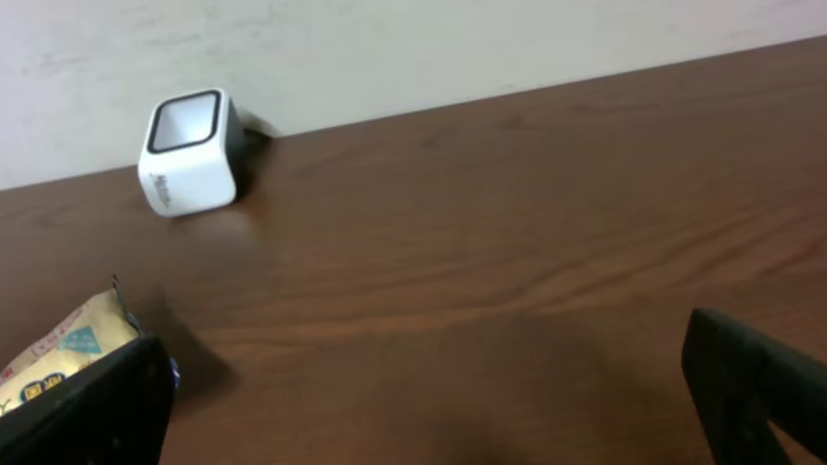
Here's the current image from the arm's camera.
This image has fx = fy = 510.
<question>How far is the small white box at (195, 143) from the end of the gripper fingers? Tell me briefly.</question>
<answer>Close to 0.44 m.</answer>
